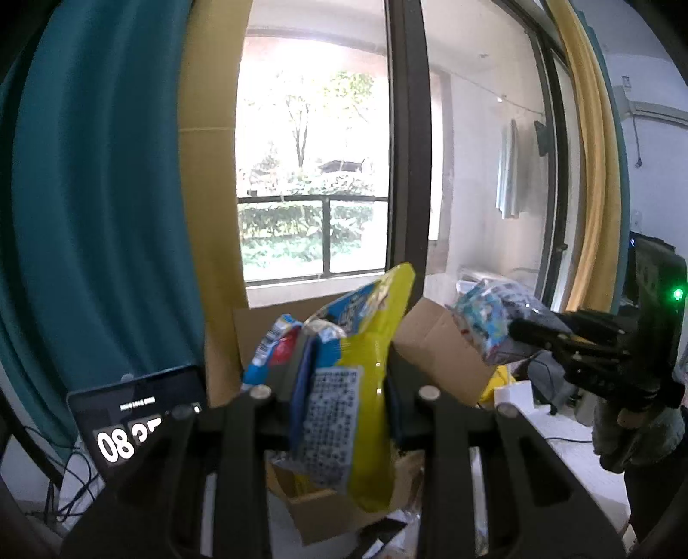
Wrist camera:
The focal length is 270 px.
Depth of the spot at [350, 346] from the viewer? Don't use digits.
Ten centimetres
Measure how far the spot at [423, 61] and the spot at [216, 402] are from each other. Don't use digits.
Sixty-eight centimetres
Report the depth value at the spot at [311, 350]. Don't use digits.
Eleven centimetres
Calculate the distance from the spot at [402, 200] to the spot at [350, 346]. Don't use digits.
Forty-seven centimetres
